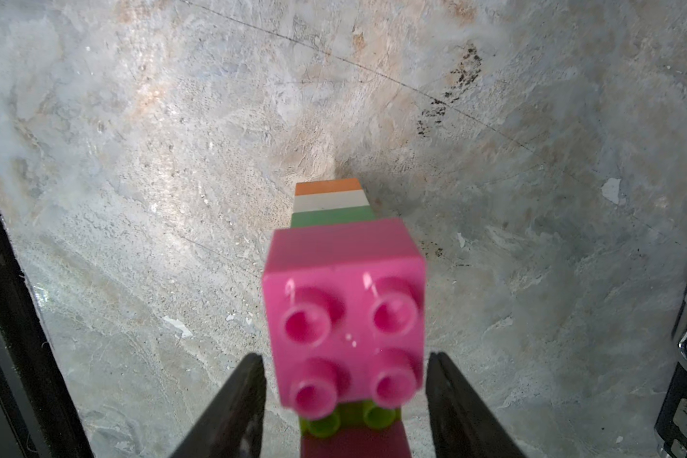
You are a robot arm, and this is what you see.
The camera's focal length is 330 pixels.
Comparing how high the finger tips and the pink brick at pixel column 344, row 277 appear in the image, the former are lower.
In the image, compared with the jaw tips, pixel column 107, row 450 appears lower.
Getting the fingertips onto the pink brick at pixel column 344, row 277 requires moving 0 millimeters right, 42 millimeters up and 10 millimeters back.
